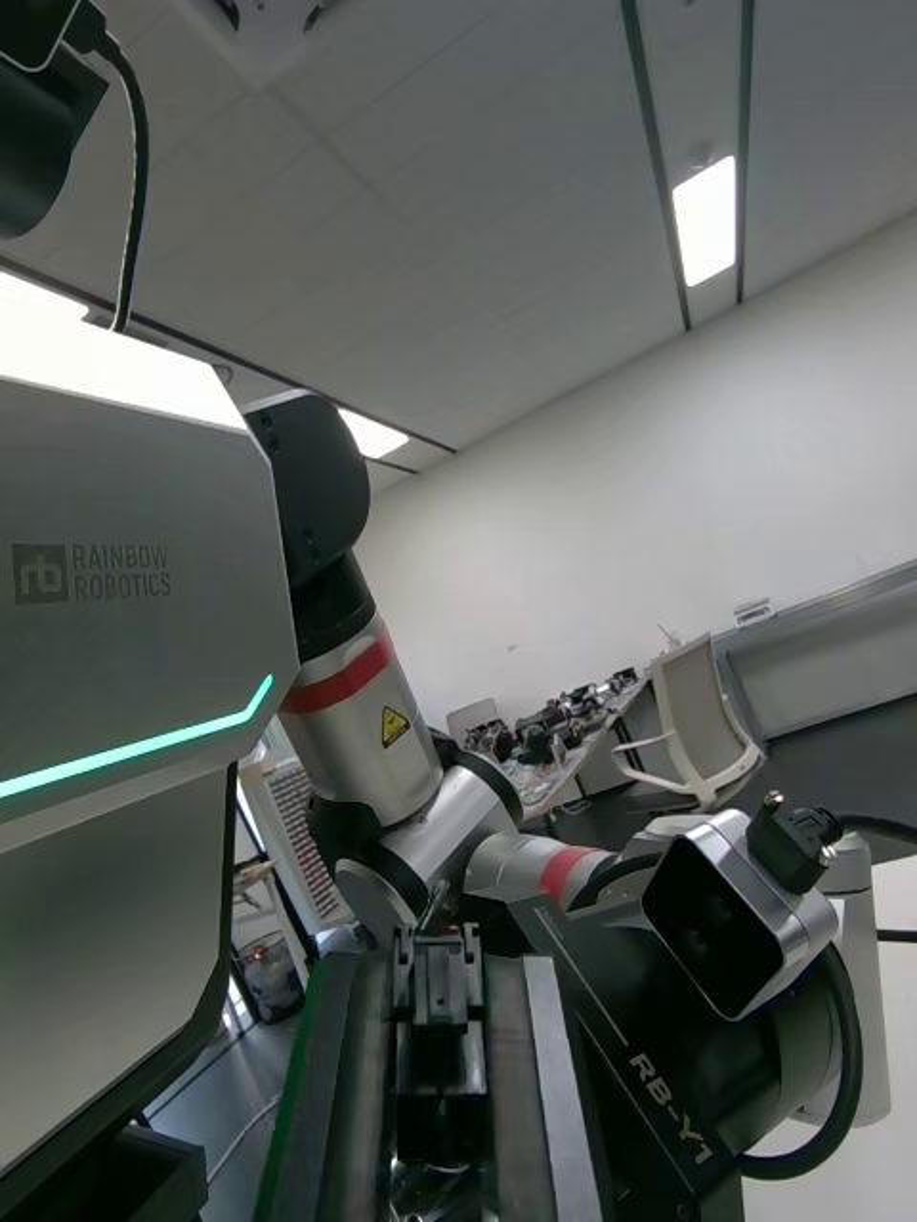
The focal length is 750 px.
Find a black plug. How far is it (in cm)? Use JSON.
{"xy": [797, 850], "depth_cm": 19.1}
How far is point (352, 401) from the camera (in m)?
3.876
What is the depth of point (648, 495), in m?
4.676
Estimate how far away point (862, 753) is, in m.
3.665
